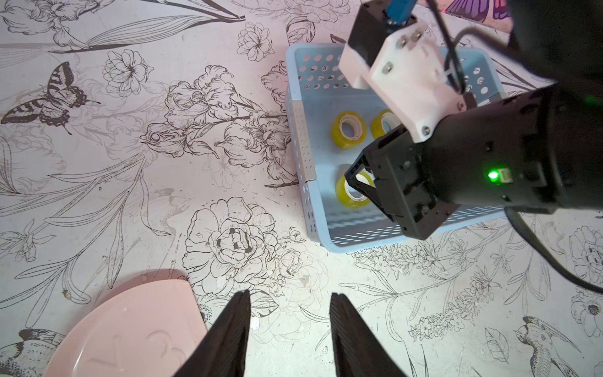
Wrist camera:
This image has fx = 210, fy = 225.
- end effector aim correction toward the box at pixel column 307, row 156: 2 cm right, then 2 cm up
- depth to the box at pixel column 307, row 156: 20 cm
